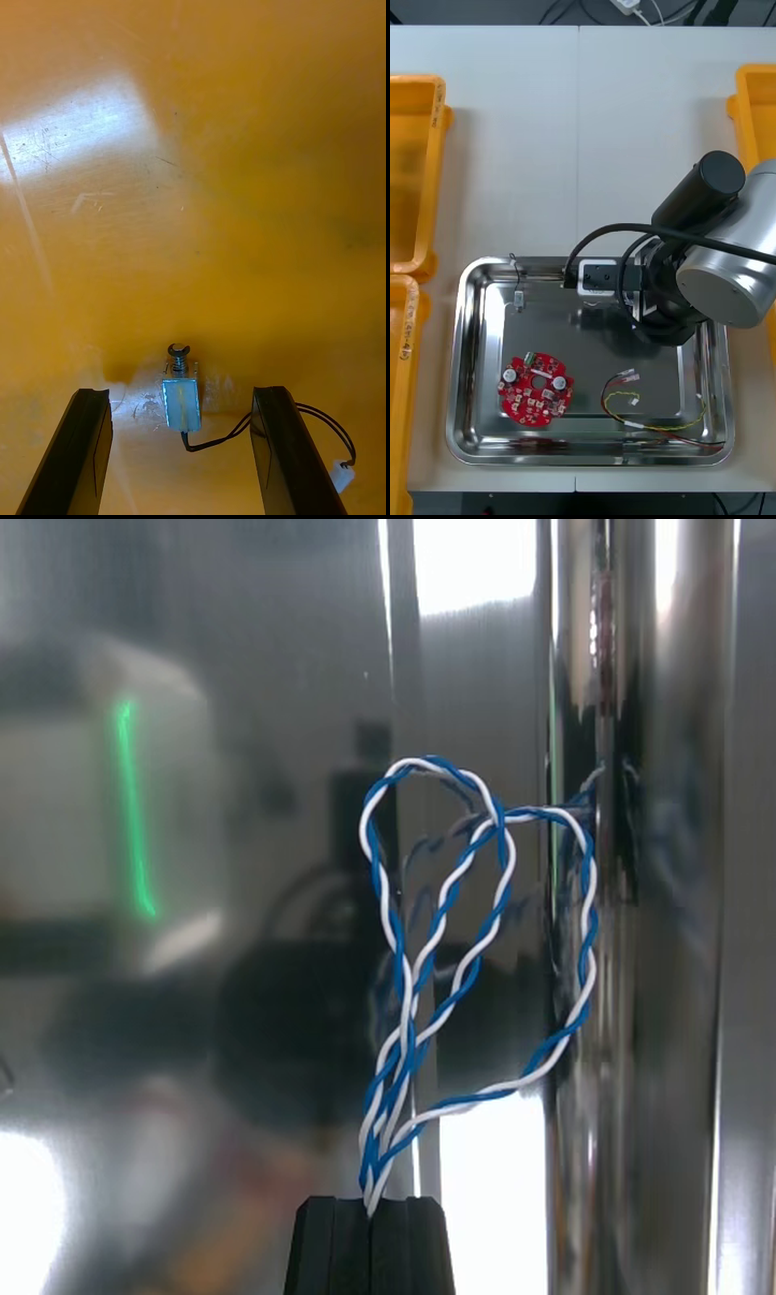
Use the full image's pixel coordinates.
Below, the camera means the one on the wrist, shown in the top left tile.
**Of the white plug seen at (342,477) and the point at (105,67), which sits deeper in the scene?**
the white plug seen at (342,477)

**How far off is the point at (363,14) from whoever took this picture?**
roughly 7.9 cm

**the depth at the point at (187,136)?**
roughly 9.0 cm

